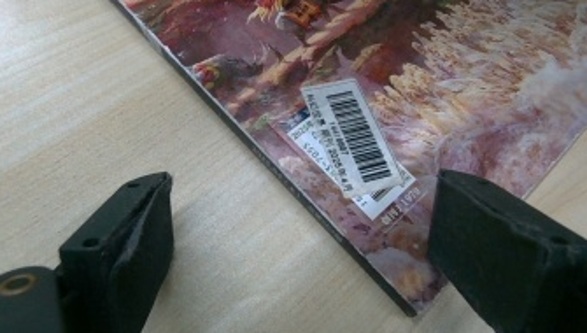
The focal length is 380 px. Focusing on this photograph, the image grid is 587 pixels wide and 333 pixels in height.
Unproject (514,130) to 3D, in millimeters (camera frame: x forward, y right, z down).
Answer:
(127, 71, -12)

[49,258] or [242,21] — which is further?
[242,21]

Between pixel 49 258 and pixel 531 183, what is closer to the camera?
pixel 49 258

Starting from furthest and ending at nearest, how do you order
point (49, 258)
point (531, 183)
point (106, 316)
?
point (531, 183) > point (49, 258) > point (106, 316)

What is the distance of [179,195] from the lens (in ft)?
0.361

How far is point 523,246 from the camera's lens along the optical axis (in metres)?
0.065

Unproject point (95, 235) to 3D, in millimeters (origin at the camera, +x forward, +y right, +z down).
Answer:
(63, -34, 12)

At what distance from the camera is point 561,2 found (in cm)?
16.0

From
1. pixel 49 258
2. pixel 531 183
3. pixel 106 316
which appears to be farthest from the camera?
pixel 531 183

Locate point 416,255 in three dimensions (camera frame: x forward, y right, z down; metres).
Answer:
(0.103, 0.032, 0.024)

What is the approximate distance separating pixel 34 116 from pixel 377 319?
0.393ft

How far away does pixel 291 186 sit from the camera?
0.110 m

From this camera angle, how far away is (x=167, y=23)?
130mm

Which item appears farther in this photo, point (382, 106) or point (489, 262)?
point (382, 106)

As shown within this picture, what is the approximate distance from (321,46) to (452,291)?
0.088 metres

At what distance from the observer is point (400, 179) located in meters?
0.113

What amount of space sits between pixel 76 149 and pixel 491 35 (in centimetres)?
15.1

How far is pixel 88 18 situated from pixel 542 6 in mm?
177

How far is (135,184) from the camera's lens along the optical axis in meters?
0.085

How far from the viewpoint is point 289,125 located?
4.61 inches

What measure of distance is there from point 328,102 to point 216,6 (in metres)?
0.056

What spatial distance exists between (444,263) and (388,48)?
3.07 inches

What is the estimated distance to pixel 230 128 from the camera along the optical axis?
0.121m
